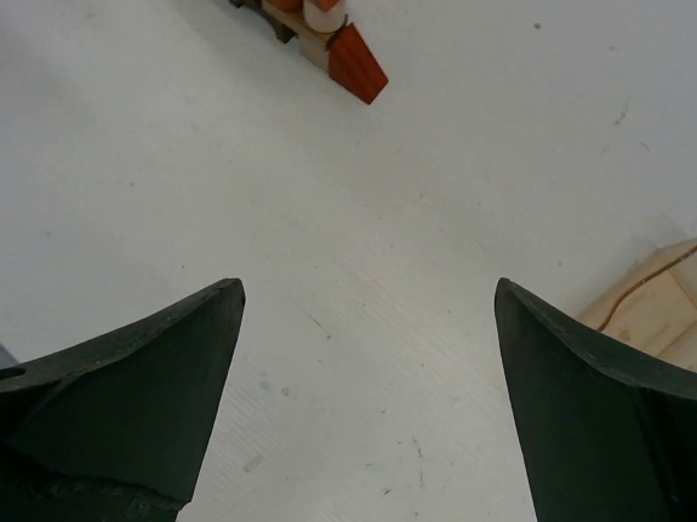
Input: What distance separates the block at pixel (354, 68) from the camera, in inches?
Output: ~14.6 in.
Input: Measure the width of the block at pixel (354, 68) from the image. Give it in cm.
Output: ~3.6 cm.
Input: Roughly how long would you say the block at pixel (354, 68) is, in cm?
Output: ~5.7 cm.
